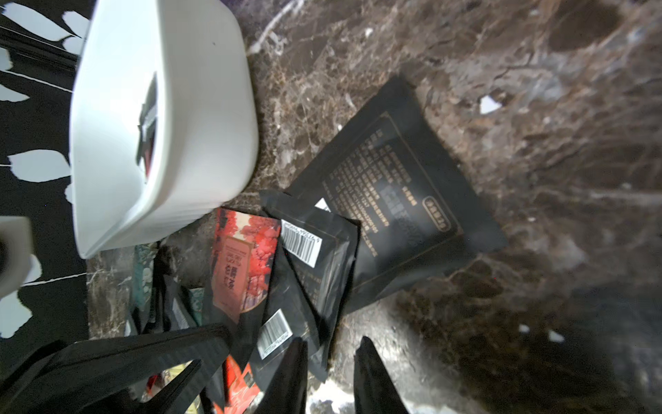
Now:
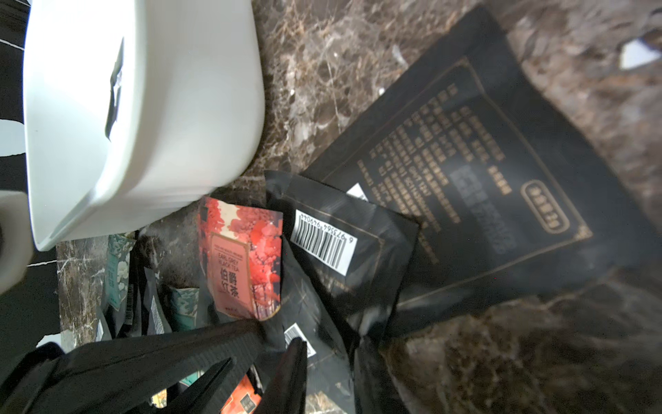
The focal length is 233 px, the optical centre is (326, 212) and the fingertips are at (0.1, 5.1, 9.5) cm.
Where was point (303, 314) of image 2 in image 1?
[286, 301]
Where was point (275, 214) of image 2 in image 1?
[276, 221]
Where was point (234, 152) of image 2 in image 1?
[236, 175]
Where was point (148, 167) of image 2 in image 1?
[171, 191]
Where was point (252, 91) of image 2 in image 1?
[248, 127]
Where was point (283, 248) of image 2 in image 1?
[277, 247]
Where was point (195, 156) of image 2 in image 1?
[207, 180]
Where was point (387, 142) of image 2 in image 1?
[340, 168]
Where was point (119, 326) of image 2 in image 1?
[143, 324]
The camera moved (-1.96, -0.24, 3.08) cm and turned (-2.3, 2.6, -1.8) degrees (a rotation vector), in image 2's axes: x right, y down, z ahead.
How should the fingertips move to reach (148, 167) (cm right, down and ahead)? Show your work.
Same point in image 1: (171, 191)
Lens distortion: small
Corrected for the turn = (171, 191) rotated by (2.3, -2.6, 1.8) degrees = (155, 175)
Parallax in y = 175 − 167 = 8 px, too small to triangulate
Estimated depth ≈ 8.8 cm
Right of the camera = (x − centre x) × depth ÷ focal length = (148 − 326) × 8.8 ÷ 233 = -6.7 cm
Down from the camera = (y − centre y) × depth ÷ focal length = (167 − 212) × 8.8 ÷ 233 = -1.7 cm
From the fingertips = (right, down, depth) − fingertips = (-6.7, -1.7, 8.8) − (0.1, 5.1, 9.5) = (-6.8, -6.8, -0.7) cm
Is that point where the fingertips would close? no
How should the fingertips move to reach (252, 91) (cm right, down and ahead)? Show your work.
Same point in image 1: (248, 127)
Lens distortion: small
Corrected for the turn = (248, 127) rotated by (2.3, -2.6, 1.8) degrees = (238, 112)
Parallax in y = 112 − 91 = 21 px
Pixels from centre = 112 − 212 = -100 px
Depth = (focal length × move down − pixels from centre × move ahead) ÷ parallax = (233 × (-0.24) − (-100) × 3.08) ÷ 21 = (-55.92 − (-308)) ÷ 21 = 252.08 ÷ 21 = 12.0 cm
Right of the camera ≈ -3.9 cm
Down from the camera ≈ -5.8 cm
From the fingertips = (right, down, depth) − fingertips = (-3.9, -5.8, 12.0) − (0.1, 5.1, 9.5) = (-4.0, -10.9, 2.5) cm
Is that point where the fingertips would close? no
